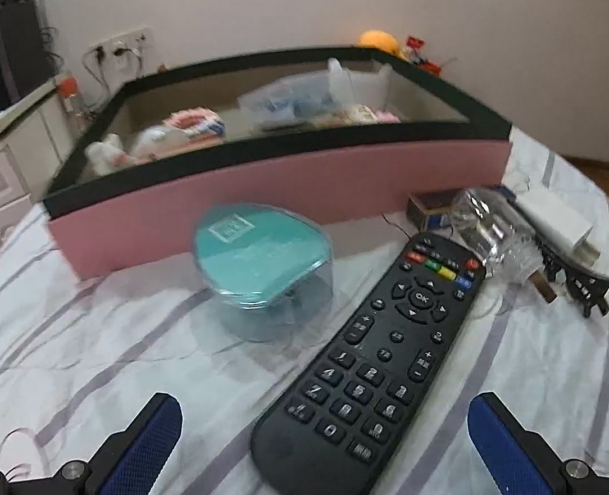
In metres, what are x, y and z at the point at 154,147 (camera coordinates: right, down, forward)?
(-0.094, -0.066, 0.199)

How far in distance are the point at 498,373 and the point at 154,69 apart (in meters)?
1.442

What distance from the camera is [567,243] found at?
16.4 cm

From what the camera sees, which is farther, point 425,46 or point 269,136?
point 425,46

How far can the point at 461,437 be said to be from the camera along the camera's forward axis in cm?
10.6

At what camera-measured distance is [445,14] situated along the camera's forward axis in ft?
3.805

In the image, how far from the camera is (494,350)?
133mm

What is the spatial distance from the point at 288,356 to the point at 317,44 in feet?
4.543

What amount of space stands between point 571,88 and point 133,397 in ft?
7.557

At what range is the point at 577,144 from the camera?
5.546 ft

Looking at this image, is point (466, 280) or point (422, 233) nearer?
point (466, 280)

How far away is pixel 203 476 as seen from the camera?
10.0 cm

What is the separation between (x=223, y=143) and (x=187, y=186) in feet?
0.091

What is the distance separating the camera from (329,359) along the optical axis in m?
0.126

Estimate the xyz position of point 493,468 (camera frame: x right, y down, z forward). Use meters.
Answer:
(0.055, 0.062, 0.074)

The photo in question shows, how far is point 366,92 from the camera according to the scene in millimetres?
268

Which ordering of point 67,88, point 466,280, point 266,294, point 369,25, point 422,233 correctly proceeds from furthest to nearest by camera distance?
point 369,25 → point 67,88 → point 422,233 → point 466,280 → point 266,294

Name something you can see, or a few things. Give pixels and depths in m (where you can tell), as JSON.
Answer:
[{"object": "clear plastic wrapper", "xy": [490, 232]}, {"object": "striped bed sheet", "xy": [105, 364], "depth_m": 0.135}, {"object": "teal lidded container", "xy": [263, 275], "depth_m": 0.137}]
